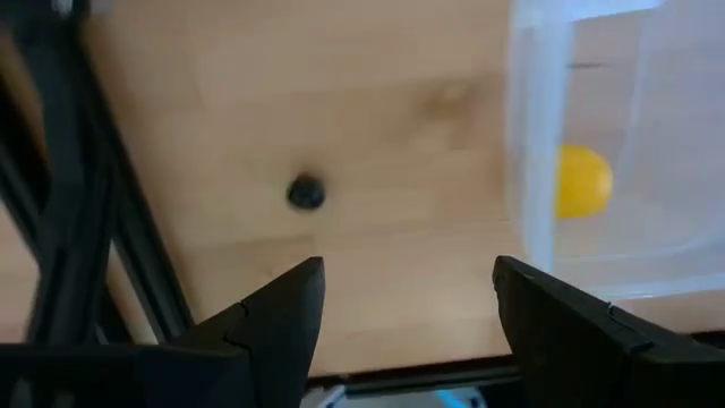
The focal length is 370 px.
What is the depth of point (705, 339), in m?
0.316
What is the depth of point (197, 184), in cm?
24.5
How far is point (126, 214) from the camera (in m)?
0.236
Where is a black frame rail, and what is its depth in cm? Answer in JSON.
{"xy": [108, 243], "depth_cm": 21.1}
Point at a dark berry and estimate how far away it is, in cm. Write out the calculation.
Position in the image: (304, 192)
Endpoints: (287, 191), (324, 191)
Size in pixels = 324 - 287 = 37 px
True size ≈ 2.5 cm
Depth = focal length * true size / size in pixels = 370 * 2.5 / 37 = 25.0 cm
